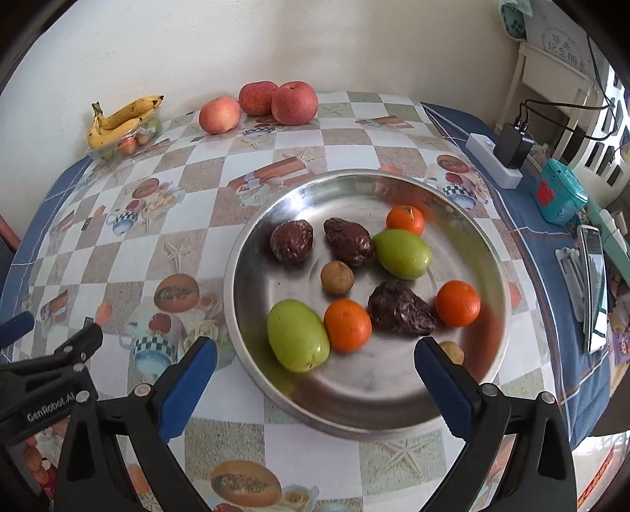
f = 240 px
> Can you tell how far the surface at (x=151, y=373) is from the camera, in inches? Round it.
6 in
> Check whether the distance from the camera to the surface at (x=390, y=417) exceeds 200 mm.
nope
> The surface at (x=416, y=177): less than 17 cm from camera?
nope
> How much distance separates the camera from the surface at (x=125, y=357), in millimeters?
167 mm
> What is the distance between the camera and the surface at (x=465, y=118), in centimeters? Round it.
40 cm
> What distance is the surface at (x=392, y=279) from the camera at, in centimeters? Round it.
21 cm
